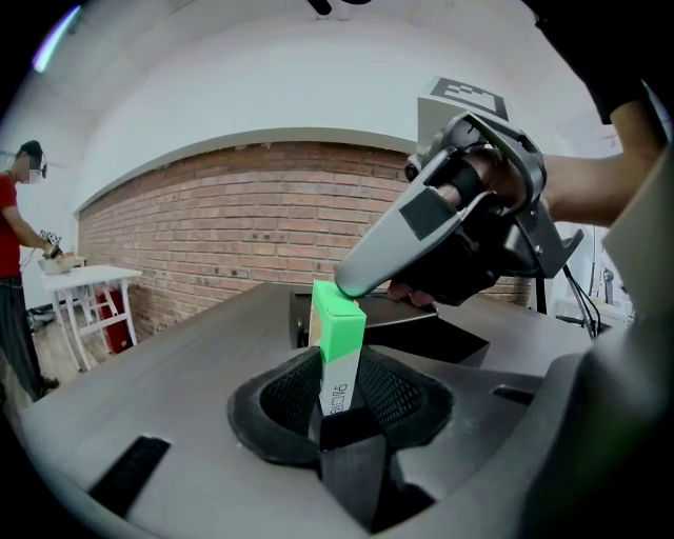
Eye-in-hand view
Prompt: what depth is the small package at column 339, row 330 at
Give it in centimeters.
Response: 6.9

Prompt: What's farther from the viewpoint: the surface at column 289, row 139 or the surface at column 250, row 321?
Response: surface at column 289, row 139

Prompt: Could you estimate how far the surface at column 232, row 204 is from the camera? Give it in centimeters.
Response: 66.5

Prompt: Who's closer to the camera, the surface at column 348, row 387 or the surface at column 306, row 340?
Response: surface at column 348, row 387

